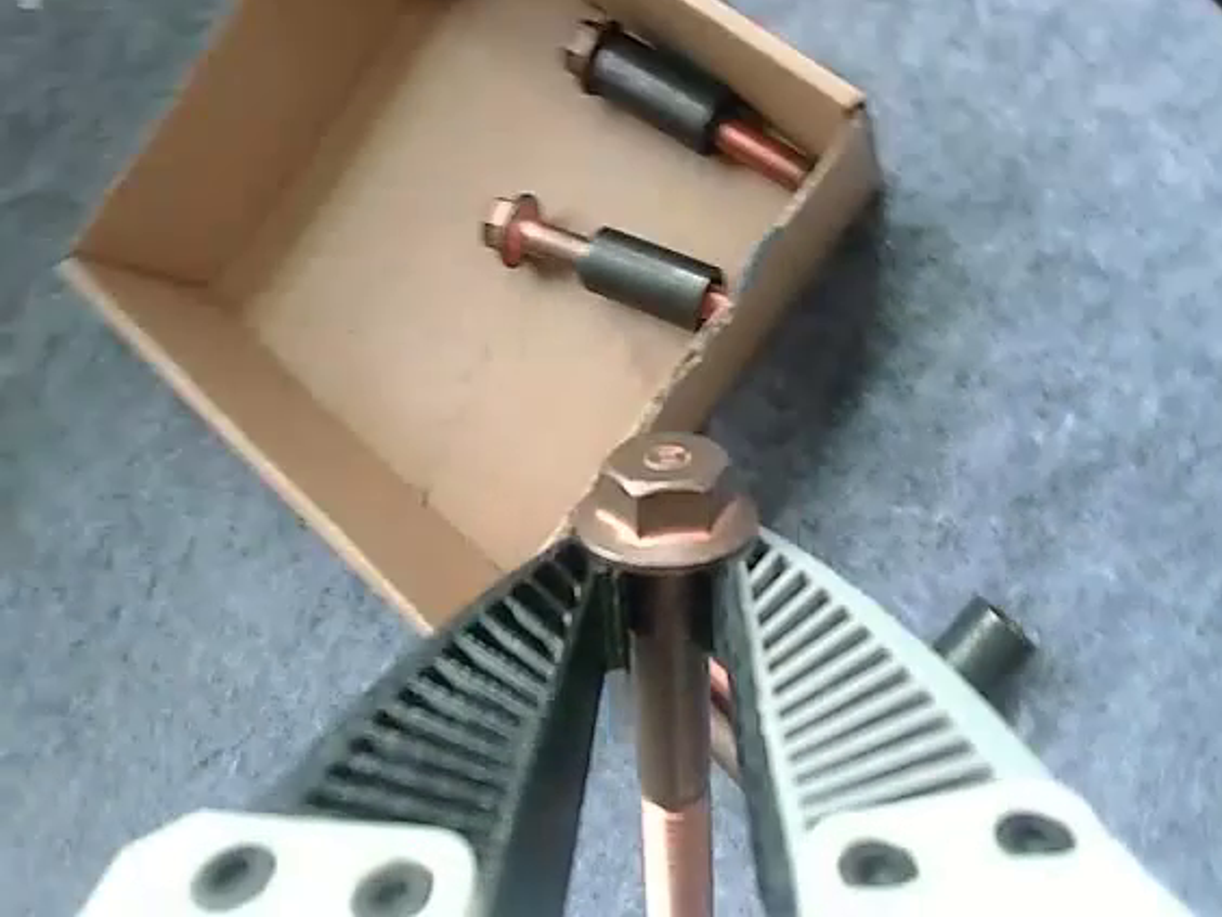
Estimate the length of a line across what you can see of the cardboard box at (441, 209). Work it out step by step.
Physical size ≈ 15.9 cm
Edge pixels: (213, 39), (708, 409)
Size in pixels = √((708 - 213)² + (409 - 39)²) = 618 px
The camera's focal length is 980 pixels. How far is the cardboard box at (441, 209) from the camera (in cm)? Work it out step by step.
Depth = focal length × physical size / size in pixels = 980 × 15.9 / 618 = 25.2 cm
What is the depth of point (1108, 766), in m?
0.221
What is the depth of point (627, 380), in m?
0.263
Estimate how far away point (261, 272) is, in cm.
30.0
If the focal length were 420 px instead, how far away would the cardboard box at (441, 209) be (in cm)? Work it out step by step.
Depth = focal length × physical size / size in pixels = 420 × 15.9 / 618 = 10.8 cm
